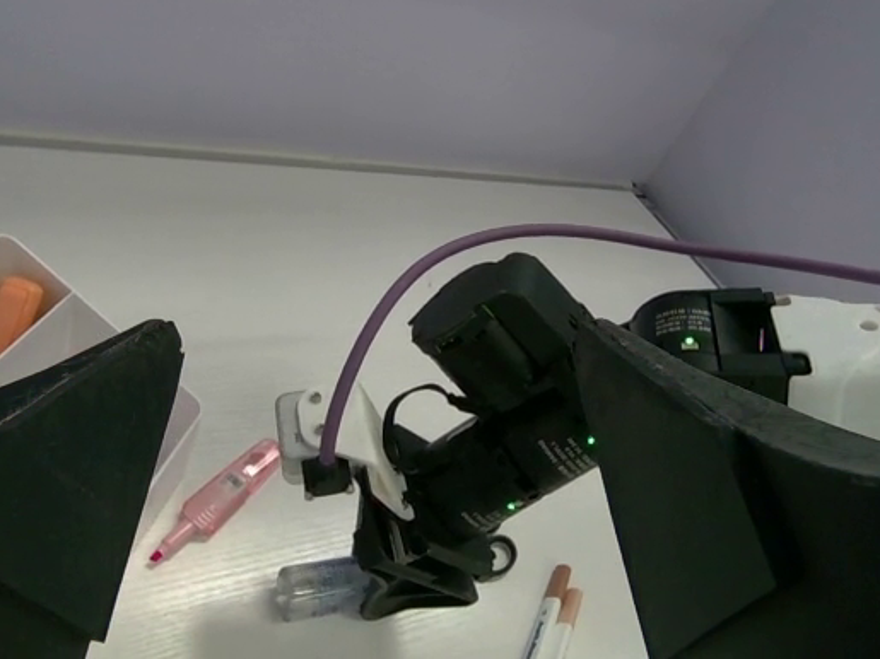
The lateral correction needed for the white pen near (561,574) is to the right.
Laterally, the pink marker near (209,509) lies away from the gripper tips by 0.118 meters to the left.
The fingertips would draw level with the pink marker near (209,509) after a forward move of 0.064 meters.
